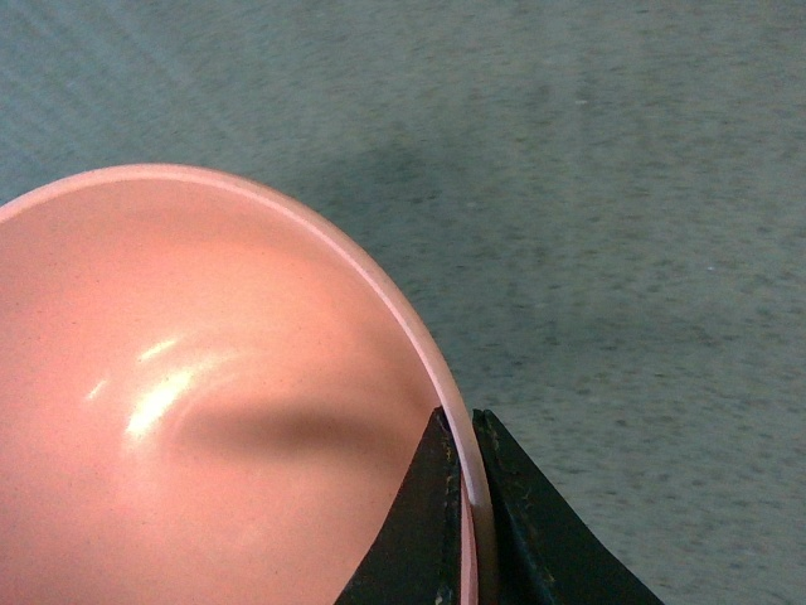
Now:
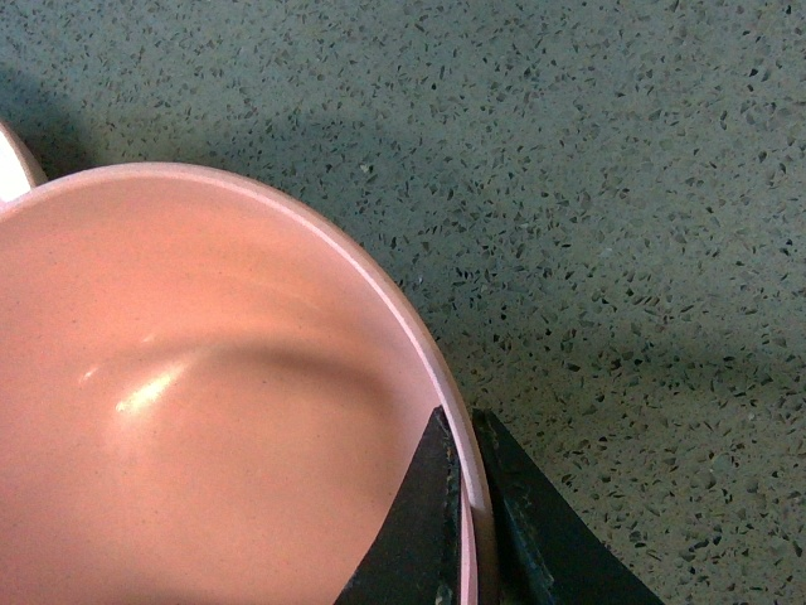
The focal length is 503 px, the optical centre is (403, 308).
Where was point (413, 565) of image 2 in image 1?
on the gripper
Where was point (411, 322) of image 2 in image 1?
moved
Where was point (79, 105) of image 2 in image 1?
hidden
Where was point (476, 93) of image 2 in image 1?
hidden
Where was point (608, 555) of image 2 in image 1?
on the gripper
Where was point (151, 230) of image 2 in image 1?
moved
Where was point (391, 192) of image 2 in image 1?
hidden
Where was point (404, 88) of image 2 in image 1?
hidden
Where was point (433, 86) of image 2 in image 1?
hidden
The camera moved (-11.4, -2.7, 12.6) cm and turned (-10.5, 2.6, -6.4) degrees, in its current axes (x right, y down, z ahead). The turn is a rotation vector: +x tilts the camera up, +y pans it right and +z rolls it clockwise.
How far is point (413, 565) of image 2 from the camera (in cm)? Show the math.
In image 1: it moves with the camera, so can't triangulate
Depth by eye: about 6.2 cm
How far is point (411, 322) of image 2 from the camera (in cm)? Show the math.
In image 1: it moved, so can't triangulate
Depth by eye: about 8.0 cm
